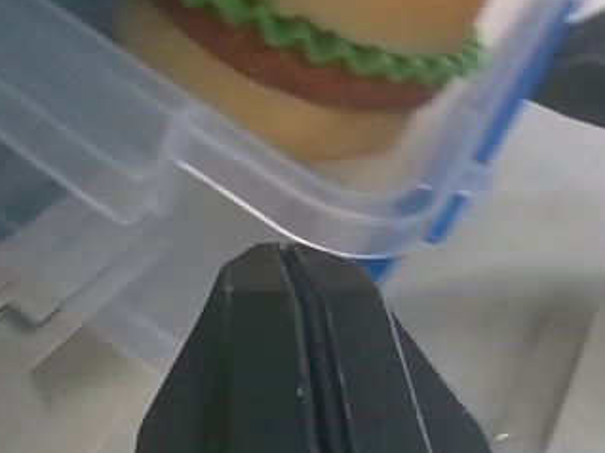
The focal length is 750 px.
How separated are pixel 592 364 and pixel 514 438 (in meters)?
0.043

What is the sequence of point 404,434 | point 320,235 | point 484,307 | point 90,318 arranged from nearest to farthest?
point 404,434
point 320,235
point 90,318
point 484,307

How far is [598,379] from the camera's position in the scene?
0.227 m

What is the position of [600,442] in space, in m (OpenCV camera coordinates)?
(0.081, 0.059, 0.211)

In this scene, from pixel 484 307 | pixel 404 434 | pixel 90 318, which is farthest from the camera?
pixel 484 307

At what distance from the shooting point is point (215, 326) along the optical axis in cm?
7.3

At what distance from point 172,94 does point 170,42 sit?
0.062m

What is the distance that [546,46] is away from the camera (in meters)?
0.193

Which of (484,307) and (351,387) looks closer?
(351,387)

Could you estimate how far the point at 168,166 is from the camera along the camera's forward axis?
11.3 centimetres

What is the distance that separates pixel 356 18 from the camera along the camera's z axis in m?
0.158

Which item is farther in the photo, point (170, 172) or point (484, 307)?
point (484, 307)

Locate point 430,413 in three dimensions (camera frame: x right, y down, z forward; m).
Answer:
(0.011, 0.016, 0.065)

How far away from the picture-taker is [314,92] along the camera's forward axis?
0.165m

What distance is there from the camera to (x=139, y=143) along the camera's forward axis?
0.112 metres

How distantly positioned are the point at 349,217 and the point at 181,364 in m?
0.047

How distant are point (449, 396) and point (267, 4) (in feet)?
0.363

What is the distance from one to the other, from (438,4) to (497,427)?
0.112 metres

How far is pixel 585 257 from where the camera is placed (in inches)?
10.40

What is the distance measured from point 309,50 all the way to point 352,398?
0.107 meters

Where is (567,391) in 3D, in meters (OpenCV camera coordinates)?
(0.075, 0.047, 0.221)

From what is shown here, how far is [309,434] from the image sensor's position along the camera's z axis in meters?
0.063
